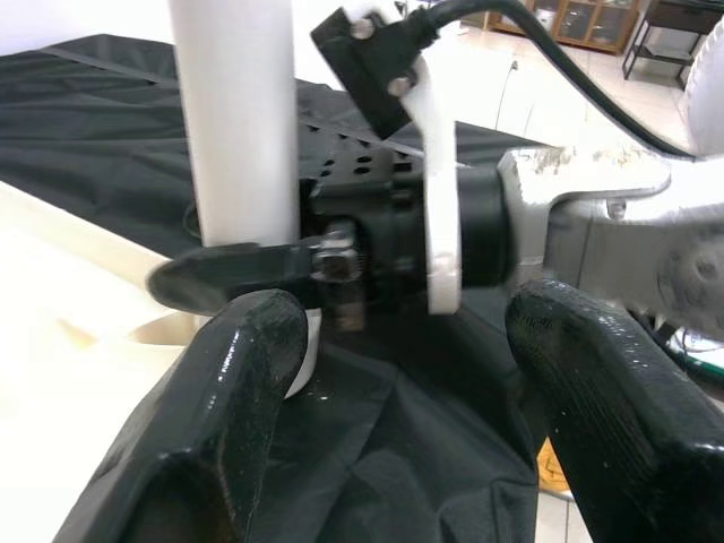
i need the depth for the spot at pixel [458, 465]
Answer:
The camera is 185 millimeters from the spot at pixel [458, 465].
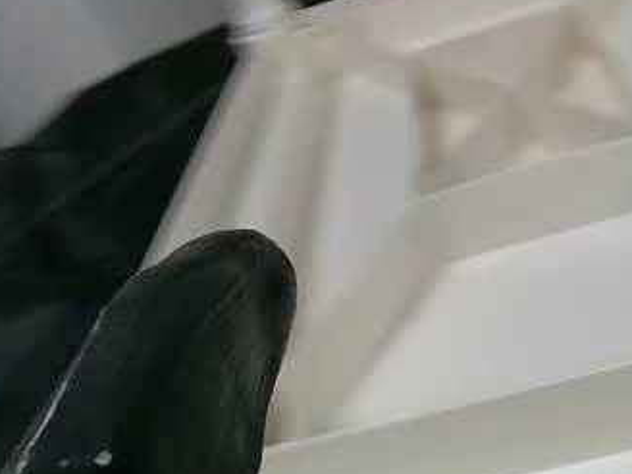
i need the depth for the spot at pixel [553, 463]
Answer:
The camera is 200 millimeters from the spot at pixel [553, 463].
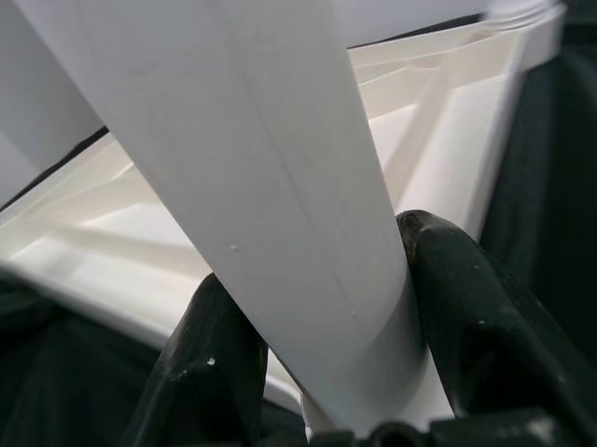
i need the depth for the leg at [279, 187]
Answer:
The camera is 56 millimeters from the leg at [279, 187].
